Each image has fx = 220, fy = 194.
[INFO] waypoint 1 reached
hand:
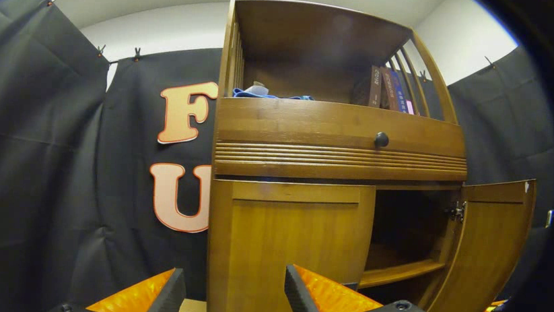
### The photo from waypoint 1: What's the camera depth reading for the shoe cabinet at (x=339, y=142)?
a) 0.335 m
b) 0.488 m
a)

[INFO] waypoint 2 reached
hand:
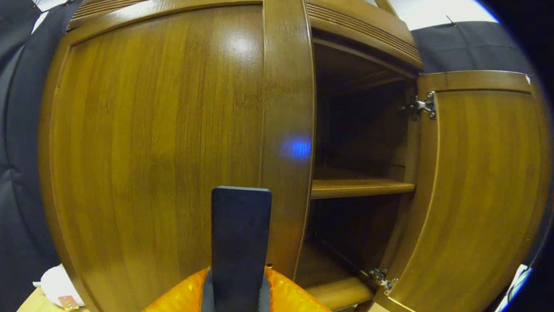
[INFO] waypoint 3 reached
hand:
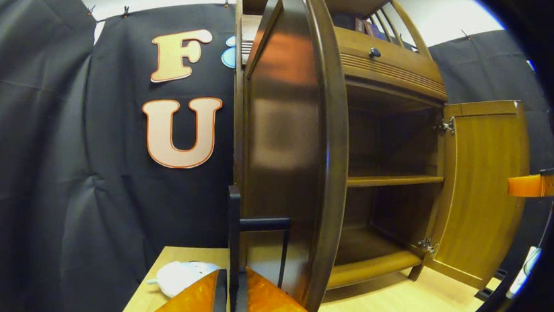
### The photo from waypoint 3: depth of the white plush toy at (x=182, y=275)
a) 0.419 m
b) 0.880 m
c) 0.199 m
a)

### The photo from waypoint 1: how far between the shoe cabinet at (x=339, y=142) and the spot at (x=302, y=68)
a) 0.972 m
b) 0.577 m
b)

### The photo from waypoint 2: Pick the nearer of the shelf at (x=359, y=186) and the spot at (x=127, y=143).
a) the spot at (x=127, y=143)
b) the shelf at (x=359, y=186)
a)

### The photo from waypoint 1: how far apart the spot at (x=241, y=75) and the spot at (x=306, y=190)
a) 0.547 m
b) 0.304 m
a)

